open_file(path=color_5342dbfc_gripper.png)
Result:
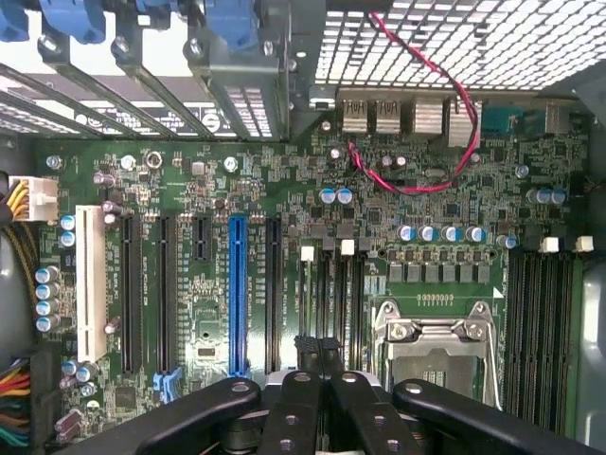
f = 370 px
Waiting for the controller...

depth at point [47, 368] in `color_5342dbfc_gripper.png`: 0.204 m
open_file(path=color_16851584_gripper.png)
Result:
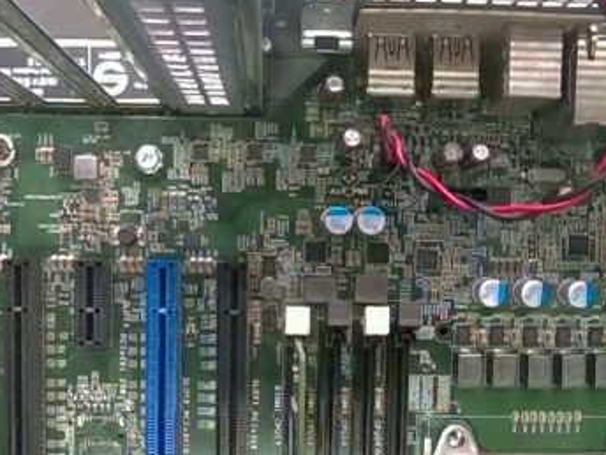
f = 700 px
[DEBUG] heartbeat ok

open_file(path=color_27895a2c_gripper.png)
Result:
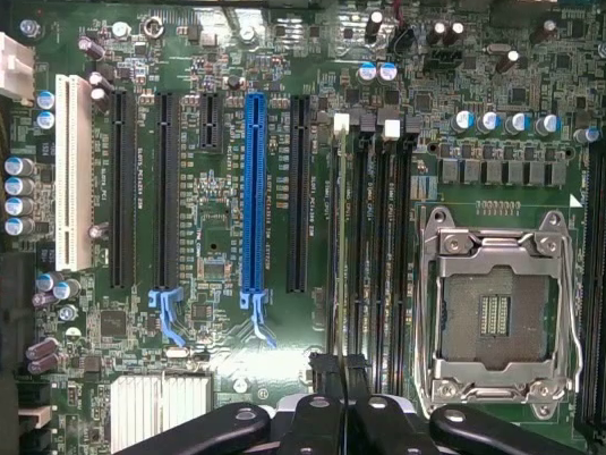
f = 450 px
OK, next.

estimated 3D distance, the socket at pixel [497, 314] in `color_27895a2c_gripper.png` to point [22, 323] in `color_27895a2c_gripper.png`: 0.221 m
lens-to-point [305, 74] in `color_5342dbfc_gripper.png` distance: 0.164 m
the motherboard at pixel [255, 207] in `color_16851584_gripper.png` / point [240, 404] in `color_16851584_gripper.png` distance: 0.059 m
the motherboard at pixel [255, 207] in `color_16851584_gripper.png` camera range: 0.208 m
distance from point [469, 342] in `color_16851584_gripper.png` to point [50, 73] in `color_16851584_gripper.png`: 0.139 m
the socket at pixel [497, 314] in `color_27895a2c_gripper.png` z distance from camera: 0.211 m
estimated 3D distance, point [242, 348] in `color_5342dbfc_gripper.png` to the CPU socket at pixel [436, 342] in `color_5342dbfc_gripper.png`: 0.112 m
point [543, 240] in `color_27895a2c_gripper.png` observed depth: 0.207 m
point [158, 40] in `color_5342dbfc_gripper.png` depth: 0.106 m
